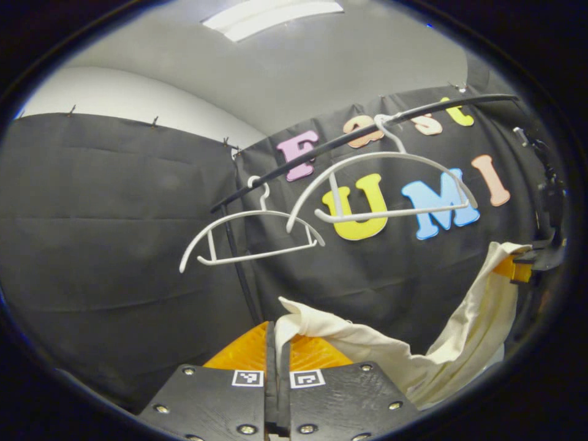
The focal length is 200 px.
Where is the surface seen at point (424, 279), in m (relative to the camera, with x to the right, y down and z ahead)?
(0.632, 0.311, 0.742)

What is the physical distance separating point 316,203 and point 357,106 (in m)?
0.90

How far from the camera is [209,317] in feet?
2.49

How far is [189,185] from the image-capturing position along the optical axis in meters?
1.03

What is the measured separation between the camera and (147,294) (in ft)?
1.87

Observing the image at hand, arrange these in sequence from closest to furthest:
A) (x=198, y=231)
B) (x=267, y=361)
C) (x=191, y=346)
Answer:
(x=267, y=361) → (x=191, y=346) → (x=198, y=231)

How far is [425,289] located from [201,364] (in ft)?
3.66

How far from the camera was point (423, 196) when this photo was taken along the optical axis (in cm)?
82.4

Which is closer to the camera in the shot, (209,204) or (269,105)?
(209,204)

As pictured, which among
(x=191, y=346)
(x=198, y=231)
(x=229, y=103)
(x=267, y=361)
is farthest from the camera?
(x=229, y=103)

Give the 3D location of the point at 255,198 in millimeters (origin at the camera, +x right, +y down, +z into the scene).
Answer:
(-264, -174, 1310)

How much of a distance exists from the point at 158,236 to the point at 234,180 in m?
0.82

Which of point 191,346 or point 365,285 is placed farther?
point 365,285

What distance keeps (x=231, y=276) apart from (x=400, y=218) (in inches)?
37.03

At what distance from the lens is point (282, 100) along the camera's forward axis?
228.7cm

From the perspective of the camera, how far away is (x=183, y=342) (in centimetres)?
58.8

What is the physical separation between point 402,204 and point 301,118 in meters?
2.55

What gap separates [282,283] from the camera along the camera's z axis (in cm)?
103.6

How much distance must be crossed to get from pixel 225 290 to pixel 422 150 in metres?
1.37

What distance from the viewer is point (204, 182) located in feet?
3.75

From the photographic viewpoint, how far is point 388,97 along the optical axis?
1.03 metres

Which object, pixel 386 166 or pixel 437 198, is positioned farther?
pixel 386 166

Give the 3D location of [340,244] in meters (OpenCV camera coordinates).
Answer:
(0.236, 0.134, 0.967)
